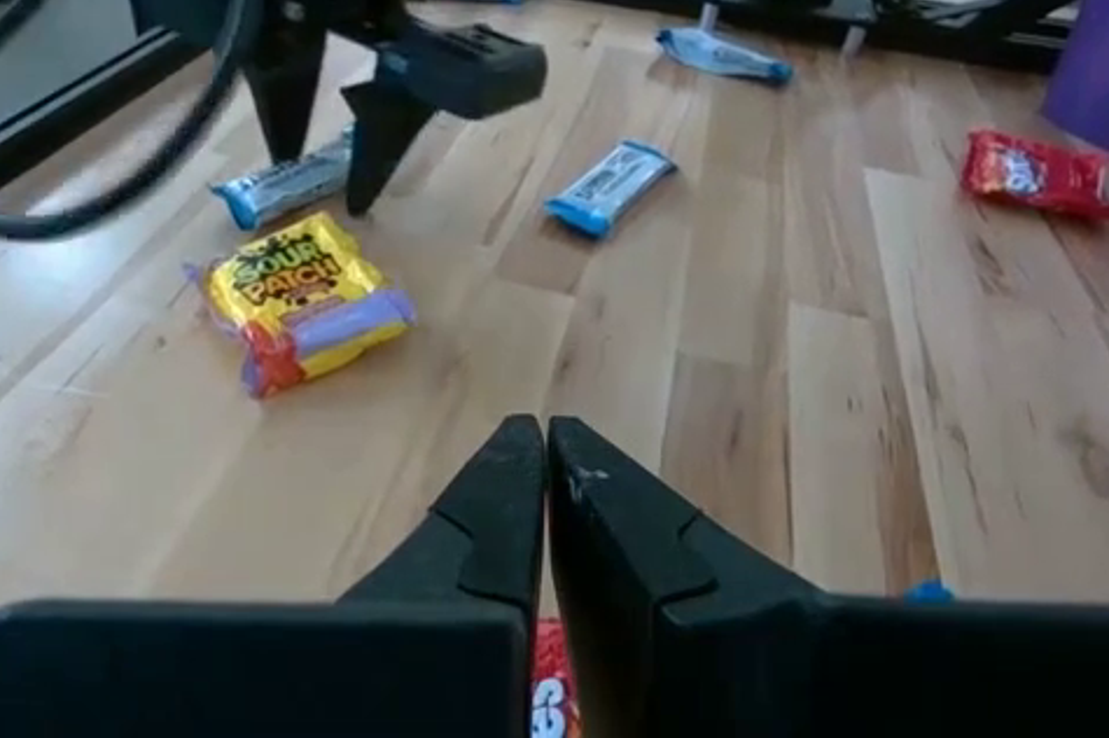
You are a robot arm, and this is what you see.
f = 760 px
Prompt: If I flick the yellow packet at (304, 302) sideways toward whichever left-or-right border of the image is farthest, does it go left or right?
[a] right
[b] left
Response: a

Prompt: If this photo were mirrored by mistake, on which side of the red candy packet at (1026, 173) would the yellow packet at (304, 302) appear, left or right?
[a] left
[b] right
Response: b

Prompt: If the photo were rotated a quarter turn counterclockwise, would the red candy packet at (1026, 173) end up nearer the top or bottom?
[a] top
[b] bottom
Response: a

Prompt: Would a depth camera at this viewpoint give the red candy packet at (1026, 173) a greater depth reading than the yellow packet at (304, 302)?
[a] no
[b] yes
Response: b

